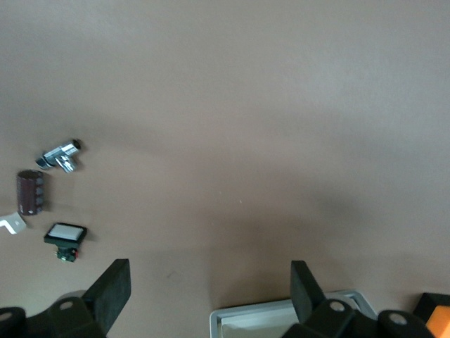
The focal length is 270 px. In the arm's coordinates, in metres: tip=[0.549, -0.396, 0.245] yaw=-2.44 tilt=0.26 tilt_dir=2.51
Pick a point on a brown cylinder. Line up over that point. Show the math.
Brown cylinder: at (30, 179)
Spot straight below the gripper: (208, 156)
Gap right in the image: about -0.247 m
Gap up in the image: about -0.016 m
Image right, in the arm's axes = (cos(yaw), sin(yaw)) = (cos(-2.44), sin(-2.44)) = (-0.764, -0.645)
Image up, in the arm's axes = (-sin(yaw), cos(yaw)) = (0.645, -0.764)
Move = gap right * image right + gap up * image up = -0.247 * (-0.764, -0.645) + (-0.016) * (0.645, -0.764) = (0.178, 0.172) m
New position = tip + move = (0.549, -0.396) + (0.178, 0.172) = (0.727, -0.224) m
Distance to move = sqrt(0.178^2 + 0.172^2) = 0.248 m
Lined up before moving (within 0.02 m)? 0.248 >= 0.02, so no
